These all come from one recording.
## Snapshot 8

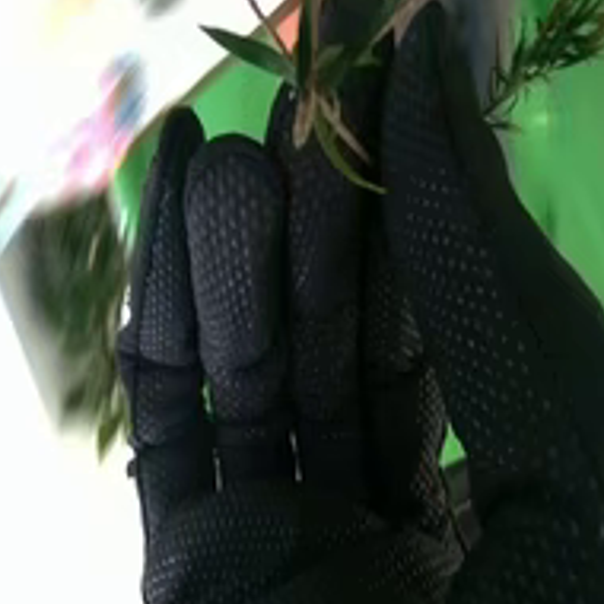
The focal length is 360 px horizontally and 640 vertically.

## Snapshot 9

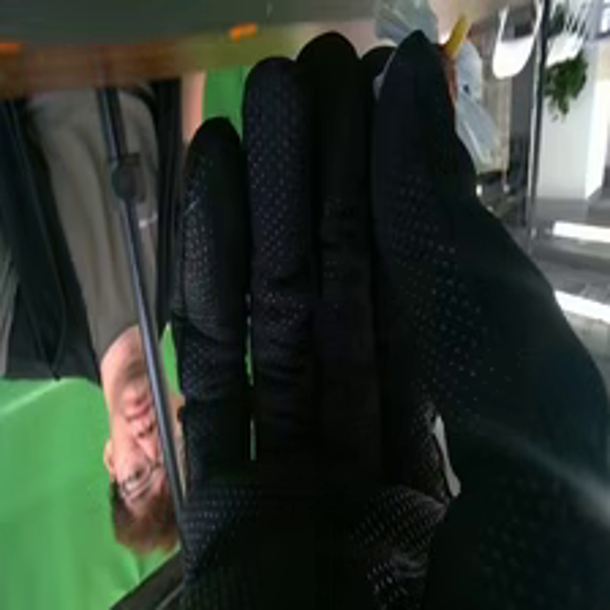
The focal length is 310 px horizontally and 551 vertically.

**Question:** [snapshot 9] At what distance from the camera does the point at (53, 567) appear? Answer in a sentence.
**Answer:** I'd say 1.05 metres.

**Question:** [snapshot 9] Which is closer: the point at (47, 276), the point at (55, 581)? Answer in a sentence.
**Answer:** Pretty sure it's the point at (47, 276).

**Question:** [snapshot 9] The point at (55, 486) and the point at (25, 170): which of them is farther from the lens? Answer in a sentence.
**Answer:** I'd go with the point at (55, 486).

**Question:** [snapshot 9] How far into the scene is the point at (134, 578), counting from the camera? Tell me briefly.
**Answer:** 1.22 metres.

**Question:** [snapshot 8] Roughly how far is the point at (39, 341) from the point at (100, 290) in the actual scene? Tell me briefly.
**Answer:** Roughly 0.56 metres.

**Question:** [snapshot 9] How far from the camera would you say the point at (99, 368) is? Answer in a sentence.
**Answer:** It's 0.69 metres away.

